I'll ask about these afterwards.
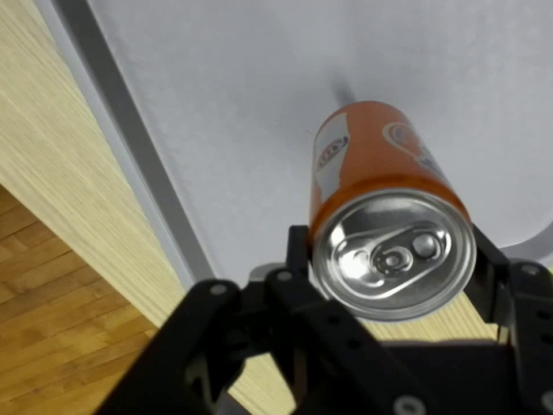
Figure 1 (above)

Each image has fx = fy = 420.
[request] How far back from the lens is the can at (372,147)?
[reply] About 6.2 inches.
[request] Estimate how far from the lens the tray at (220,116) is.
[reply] About 10.6 inches.
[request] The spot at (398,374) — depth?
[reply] About 2.9 inches.
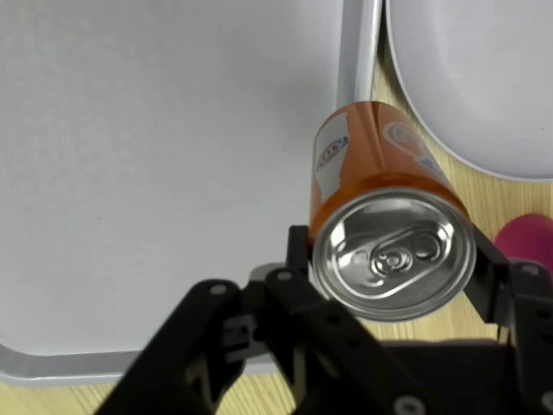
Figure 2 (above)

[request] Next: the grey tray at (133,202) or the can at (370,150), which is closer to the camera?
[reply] The can.
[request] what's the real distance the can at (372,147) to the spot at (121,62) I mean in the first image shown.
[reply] About 6.9 inches.
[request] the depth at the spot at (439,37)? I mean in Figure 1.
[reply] About 9.4 inches.
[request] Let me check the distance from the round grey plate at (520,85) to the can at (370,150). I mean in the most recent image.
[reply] About 7.5 inches.
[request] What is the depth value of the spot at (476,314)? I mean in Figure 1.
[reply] About 13.8 inches.
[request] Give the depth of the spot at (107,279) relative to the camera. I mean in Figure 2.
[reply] About 13.1 inches.
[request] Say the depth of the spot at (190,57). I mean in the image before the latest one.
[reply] About 10.0 inches.
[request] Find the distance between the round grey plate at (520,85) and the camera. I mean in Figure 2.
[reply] About 10.9 inches.
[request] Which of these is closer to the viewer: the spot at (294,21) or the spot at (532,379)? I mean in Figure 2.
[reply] The spot at (532,379).
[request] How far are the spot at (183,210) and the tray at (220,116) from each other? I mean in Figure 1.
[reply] About 3.0 inches.
